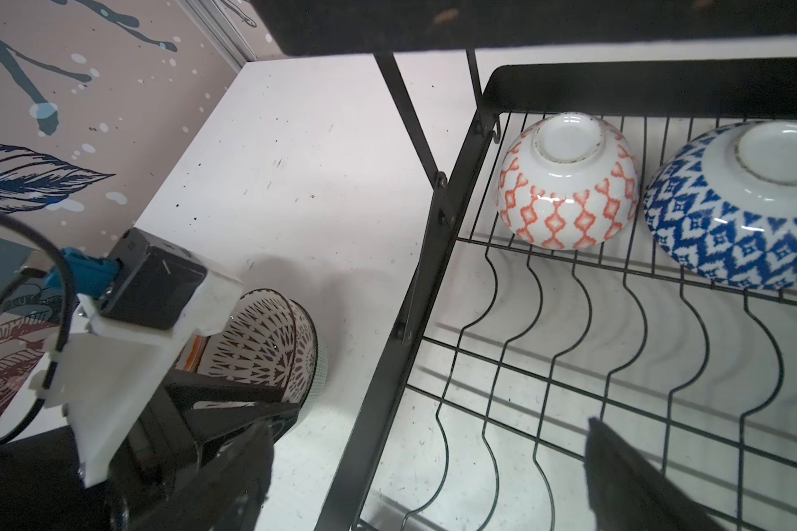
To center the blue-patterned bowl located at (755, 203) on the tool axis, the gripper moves 19.1 cm right and 3.0 cm up.
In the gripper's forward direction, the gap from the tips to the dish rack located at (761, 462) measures 5.1 cm.
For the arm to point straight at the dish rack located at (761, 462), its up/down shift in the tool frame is 8.8 cm down.
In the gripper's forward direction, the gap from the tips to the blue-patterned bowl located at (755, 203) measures 12.0 cm.
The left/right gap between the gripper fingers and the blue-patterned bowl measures 19.1 cm right.
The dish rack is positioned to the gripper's right.
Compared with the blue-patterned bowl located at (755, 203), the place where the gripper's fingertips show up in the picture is lower.
